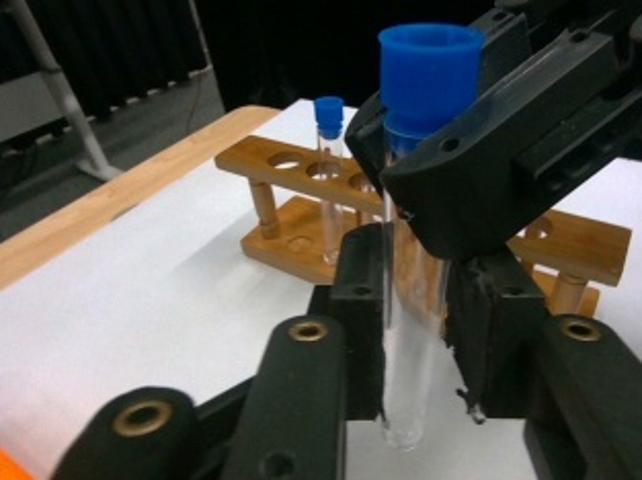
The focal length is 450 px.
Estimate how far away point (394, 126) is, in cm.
6.4
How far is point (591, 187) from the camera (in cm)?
38.5
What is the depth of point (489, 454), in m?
0.218
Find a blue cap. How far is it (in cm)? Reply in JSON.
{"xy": [431, 52], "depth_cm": 5.5}
